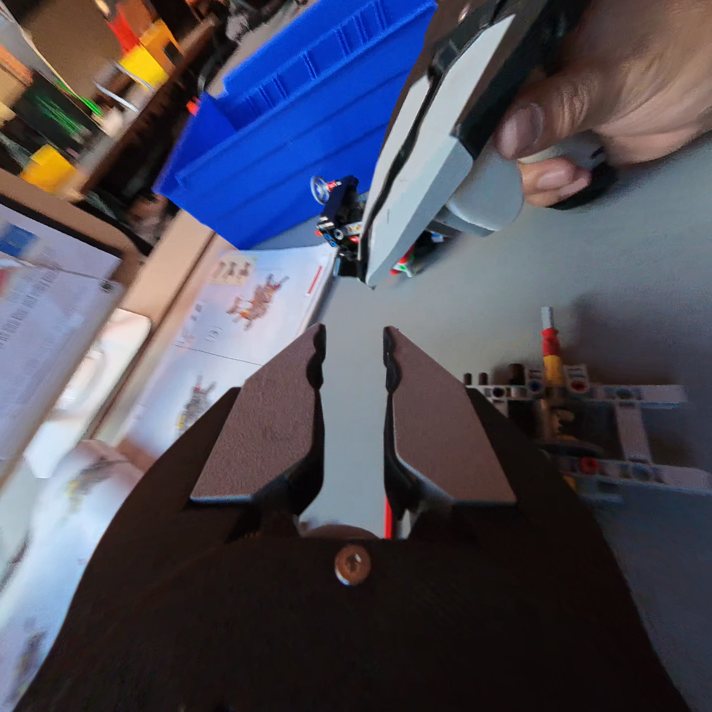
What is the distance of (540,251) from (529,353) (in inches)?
2.88

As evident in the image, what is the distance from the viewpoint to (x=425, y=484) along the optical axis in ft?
0.218

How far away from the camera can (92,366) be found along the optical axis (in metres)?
0.414

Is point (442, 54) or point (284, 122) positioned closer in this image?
point (442, 54)

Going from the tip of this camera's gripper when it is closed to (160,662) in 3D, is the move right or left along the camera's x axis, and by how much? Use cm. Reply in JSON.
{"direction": "left", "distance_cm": 2.6}

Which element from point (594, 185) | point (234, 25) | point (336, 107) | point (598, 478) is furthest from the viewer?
point (234, 25)

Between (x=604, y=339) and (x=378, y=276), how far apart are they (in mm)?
122

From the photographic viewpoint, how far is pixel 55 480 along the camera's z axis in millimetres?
265

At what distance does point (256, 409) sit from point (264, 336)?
20.2cm

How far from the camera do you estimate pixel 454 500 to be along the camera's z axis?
63 mm

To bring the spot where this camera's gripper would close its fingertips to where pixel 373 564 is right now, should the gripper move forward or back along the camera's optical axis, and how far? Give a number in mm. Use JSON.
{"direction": "back", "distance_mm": 102}

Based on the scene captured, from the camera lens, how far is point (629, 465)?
0.116m

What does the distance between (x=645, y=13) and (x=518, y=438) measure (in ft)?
0.564

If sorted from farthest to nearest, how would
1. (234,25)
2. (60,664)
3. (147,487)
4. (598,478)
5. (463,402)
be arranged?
(234,25) > (598,478) > (463,402) > (147,487) > (60,664)

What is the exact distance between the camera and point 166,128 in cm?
153.6

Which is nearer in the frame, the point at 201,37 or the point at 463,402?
the point at 463,402

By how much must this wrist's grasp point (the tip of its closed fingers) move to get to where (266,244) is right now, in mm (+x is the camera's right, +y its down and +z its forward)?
(-106, -118, 205)

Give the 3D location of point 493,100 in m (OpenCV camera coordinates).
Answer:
(0.048, -0.089, 0.104)

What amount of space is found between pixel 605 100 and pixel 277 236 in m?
0.304

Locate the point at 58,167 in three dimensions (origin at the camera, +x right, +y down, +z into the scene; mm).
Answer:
(-1376, -871, 1380)

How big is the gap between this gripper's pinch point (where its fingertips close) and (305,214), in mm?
234

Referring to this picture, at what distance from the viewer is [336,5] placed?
32.2 centimetres

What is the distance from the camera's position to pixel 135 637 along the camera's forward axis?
42mm

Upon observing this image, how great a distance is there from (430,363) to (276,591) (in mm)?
78

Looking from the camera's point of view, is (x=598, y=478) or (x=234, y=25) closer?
(x=598, y=478)

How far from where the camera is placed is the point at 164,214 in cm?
236.3

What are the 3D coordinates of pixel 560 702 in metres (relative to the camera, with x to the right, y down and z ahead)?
(0.026, 0.043, 0.037)
